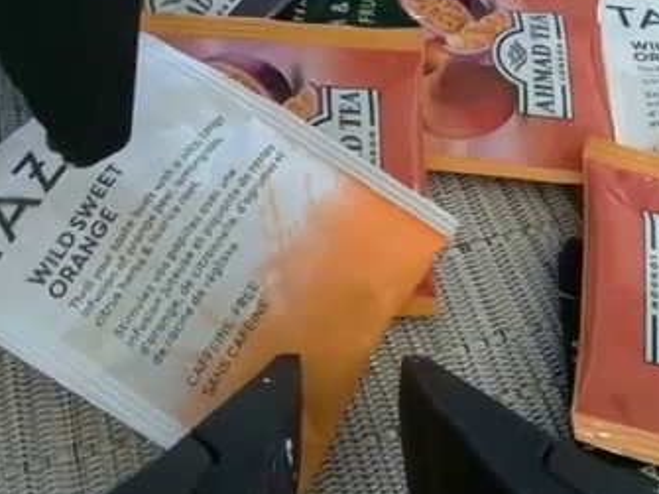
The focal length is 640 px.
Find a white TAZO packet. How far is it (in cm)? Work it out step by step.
Location: (168, 270)
Endpoints: (0, 144), (366, 363)
Span in pixels = √((366 − 0)² + (363 − 144)²) = 427 px
Actual span ≈ 7.8 cm
Distance from the camera = focal length × actual span / span in pixels = 640 × 7.8 / 427 = 11.7 cm
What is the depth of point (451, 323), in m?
0.118
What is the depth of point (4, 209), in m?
0.113
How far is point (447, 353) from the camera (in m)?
0.116
